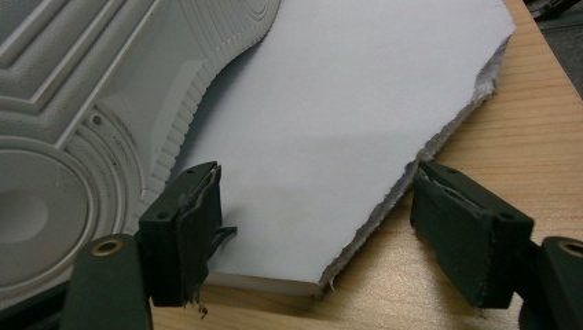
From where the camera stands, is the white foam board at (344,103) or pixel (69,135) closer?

pixel (69,135)

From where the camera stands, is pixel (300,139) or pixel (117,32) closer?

pixel (117,32)

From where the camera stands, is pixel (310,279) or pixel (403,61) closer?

pixel (310,279)

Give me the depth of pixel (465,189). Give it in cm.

7.1

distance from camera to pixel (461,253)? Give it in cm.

6.8

